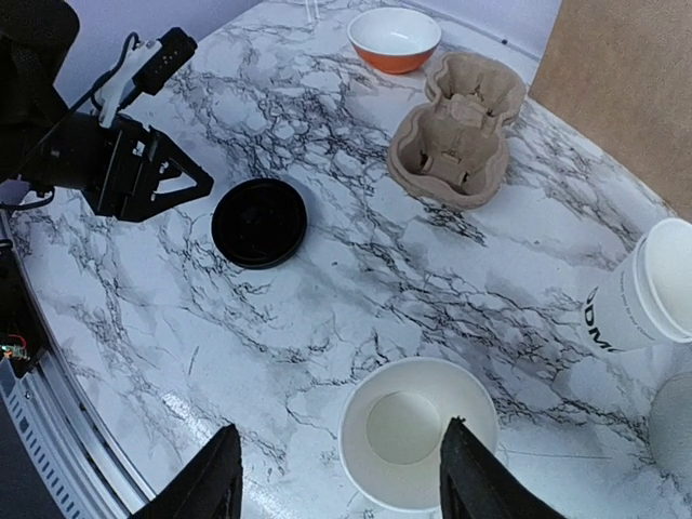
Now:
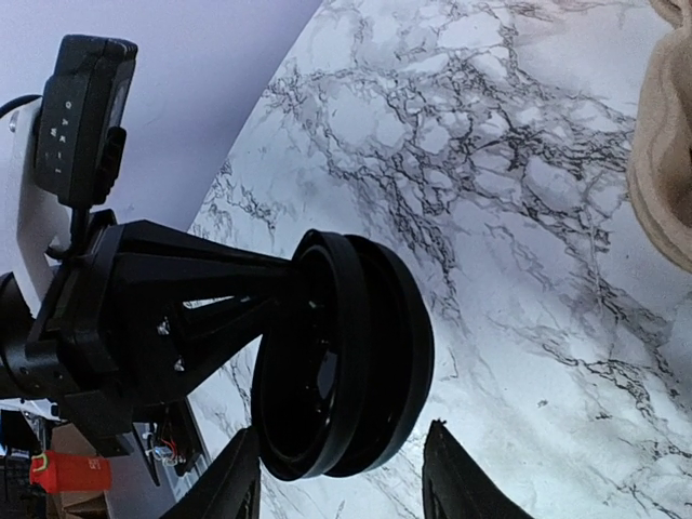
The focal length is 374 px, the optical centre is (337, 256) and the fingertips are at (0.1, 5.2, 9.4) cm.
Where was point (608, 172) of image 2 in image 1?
[378, 163]
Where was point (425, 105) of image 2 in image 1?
[283, 113]
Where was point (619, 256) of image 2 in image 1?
[378, 198]
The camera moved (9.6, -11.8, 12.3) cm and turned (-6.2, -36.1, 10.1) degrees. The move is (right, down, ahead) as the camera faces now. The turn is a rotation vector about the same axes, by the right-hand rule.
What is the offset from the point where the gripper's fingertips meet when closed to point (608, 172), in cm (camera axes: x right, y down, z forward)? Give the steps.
In image 1: (378, 163)
Lens distortion: too large to triangulate
Estimated depth: about 15.6 cm
Right of the camera: about 14.2 cm
Down from the camera: about -4.4 cm
Offset = (right, down, depth) - fingertips = (14.2, -4.4, 15.6) - (0.1, 5.2, 9.4) = (14.1, -9.6, 6.2) cm
Is that point where the fingertips would close? no
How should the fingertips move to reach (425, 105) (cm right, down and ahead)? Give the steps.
In image 1: (283, 113)
Lens distortion: too large to triangulate
Estimated depth: about 25.3 cm
Right of the camera: about 6.5 cm
Down from the camera: about -11.0 cm
Offset = (right, down, depth) - fingertips = (6.5, -11.0, 25.3) - (0.1, 5.2, 9.4) = (6.4, -16.2, 15.9) cm
Is that point where the fingertips would close? no
